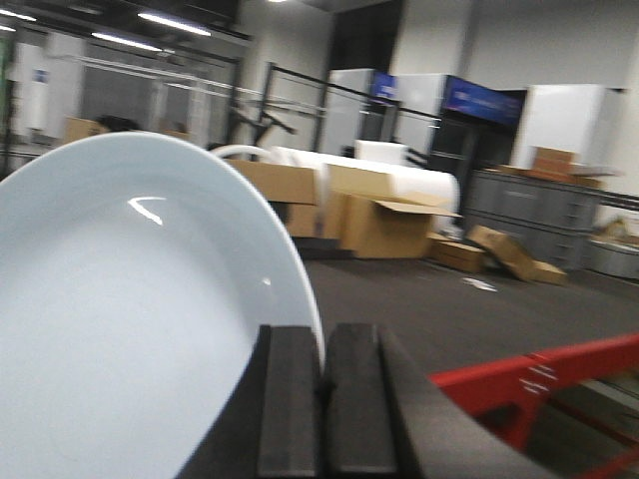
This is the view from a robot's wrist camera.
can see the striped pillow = 0.
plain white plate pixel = 131,319
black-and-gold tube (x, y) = No black-and-gold tube visible.
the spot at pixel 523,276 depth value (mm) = 1931
